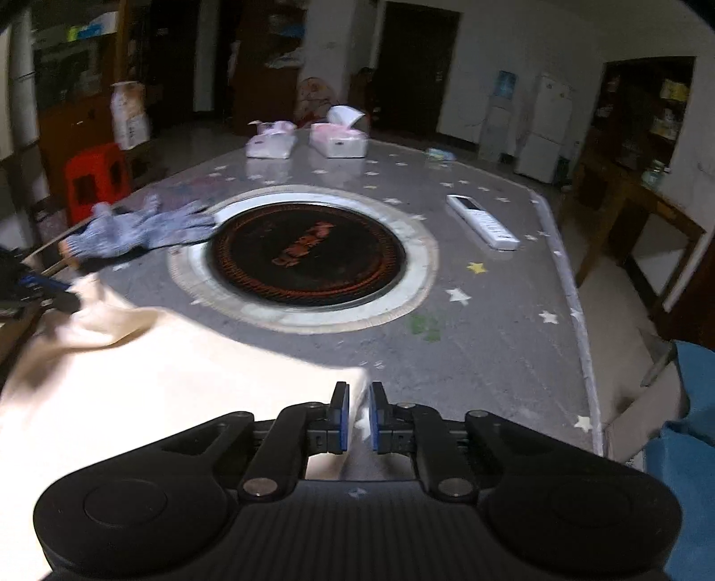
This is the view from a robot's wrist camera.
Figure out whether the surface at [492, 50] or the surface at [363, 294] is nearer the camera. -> The surface at [363, 294].
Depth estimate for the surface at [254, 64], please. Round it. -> 2.7 m.
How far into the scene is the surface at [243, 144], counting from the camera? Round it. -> 3.0 m.
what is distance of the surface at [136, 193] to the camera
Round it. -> 0.4 m.
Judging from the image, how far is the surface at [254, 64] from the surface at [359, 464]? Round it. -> 3.9 m.
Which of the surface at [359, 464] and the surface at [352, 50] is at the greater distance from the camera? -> The surface at [352, 50].
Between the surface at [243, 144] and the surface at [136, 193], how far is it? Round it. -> 3.1 m.
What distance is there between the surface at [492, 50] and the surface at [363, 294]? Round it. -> 4.7 m.
